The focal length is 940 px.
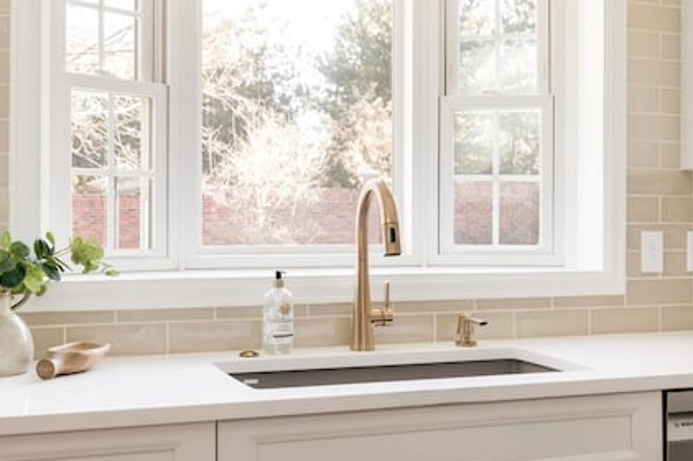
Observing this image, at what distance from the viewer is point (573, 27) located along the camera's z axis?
281 cm

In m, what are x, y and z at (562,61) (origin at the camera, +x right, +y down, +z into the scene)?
(0.66, -0.51, 2.84)

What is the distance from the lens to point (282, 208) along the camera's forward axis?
9.03 ft

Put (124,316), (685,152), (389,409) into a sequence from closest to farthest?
(389,409)
(124,316)
(685,152)

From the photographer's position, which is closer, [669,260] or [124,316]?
[124,316]

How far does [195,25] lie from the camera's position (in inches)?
103

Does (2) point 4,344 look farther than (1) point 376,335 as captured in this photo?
No

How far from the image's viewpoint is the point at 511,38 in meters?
2.87

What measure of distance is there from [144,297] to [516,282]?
998 millimetres

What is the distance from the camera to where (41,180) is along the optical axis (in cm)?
227

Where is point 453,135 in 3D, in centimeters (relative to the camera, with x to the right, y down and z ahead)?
(33, -29, 285)

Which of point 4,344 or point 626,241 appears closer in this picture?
point 4,344

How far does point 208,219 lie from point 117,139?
1.11ft

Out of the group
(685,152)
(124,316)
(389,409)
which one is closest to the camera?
(389,409)

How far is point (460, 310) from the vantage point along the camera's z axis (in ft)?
8.37

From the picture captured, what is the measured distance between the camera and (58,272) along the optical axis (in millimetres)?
2051

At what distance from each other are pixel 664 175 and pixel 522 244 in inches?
18.3

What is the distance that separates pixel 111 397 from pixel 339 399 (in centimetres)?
42

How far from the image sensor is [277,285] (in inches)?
90.6

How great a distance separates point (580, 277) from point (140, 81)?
1.33m

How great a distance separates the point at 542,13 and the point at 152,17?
3.85 ft

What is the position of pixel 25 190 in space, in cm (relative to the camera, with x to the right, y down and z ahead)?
(-73, -9, 217)

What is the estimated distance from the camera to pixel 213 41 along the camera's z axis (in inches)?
105
